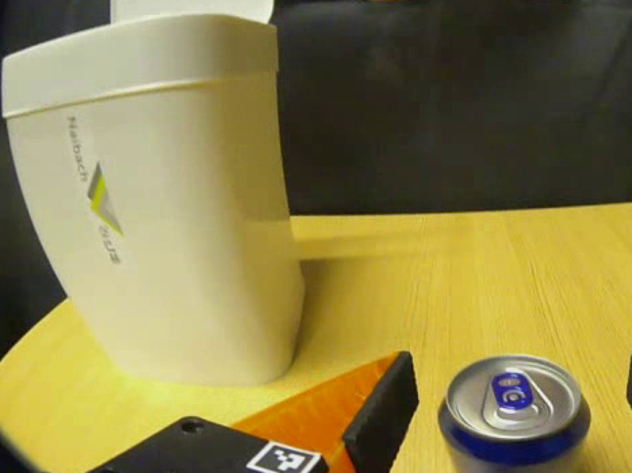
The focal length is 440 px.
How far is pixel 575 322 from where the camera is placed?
0.301 m

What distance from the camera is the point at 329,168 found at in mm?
621

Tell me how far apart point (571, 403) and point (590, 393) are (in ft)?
0.452

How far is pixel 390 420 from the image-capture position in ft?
0.426

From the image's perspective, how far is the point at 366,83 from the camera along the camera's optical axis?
1.771 feet

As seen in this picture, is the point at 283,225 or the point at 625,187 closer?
the point at 283,225

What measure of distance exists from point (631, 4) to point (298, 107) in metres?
0.495

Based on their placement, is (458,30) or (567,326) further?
(458,30)

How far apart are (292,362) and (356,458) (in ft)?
0.827

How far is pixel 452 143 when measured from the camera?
0.552 m

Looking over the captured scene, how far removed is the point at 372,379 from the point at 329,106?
0.501 metres

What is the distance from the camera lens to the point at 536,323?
0.316 metres

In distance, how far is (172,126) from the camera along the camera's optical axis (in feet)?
0.772

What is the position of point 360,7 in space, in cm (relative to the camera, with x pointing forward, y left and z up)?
(48.5, -3.1, 32.9)

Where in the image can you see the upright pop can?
(516, 434)

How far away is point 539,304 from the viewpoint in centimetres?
33.8

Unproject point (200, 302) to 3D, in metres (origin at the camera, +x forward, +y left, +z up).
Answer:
(0.291, 0.085, -0.052)

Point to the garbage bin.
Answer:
(156,203)

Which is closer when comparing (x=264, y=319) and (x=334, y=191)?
(x=264, y=319)
